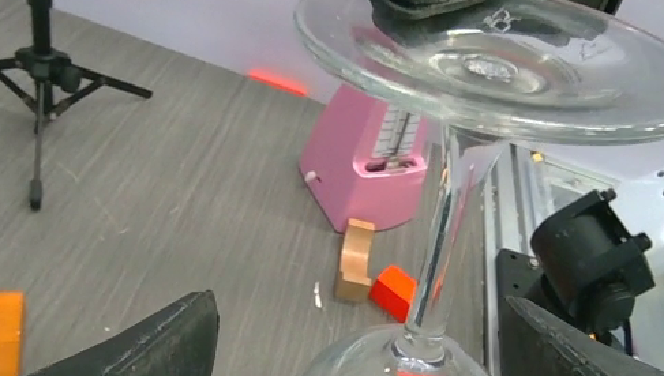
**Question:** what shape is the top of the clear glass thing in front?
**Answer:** round and flat, like a disc

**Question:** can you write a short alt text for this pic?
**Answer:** a clear glass stand in front of a pink metronome and small wooden blocks on a grey wood-look surface.

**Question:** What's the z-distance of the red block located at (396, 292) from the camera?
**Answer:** 487mm

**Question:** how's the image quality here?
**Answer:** a bit soft and grainy

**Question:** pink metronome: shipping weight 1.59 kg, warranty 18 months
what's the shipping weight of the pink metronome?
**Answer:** 1.59 kg

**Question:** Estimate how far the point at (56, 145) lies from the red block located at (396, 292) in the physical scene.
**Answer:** 329mm

